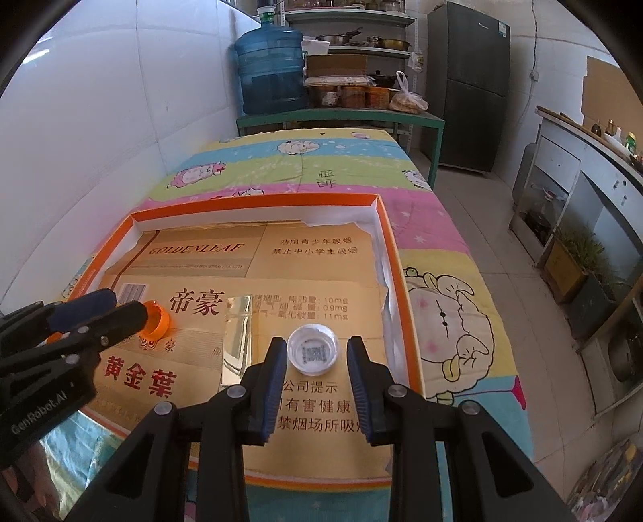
direct distance the spot at x=492, y=249–the white cap @ x=312, y=350 ... 1.22 m.
larger camera distance the white cap @ x=312, y=350 or the spot at x=206, y=257 ... The spot at x=206, y=257.
the spot at x=428, y=268 camera distance ... 0.20 m.
the spot at x=411, y=388 depth value ... 0.11 m.
the spot at x=333, y=152 depth value ... 0.41 m.
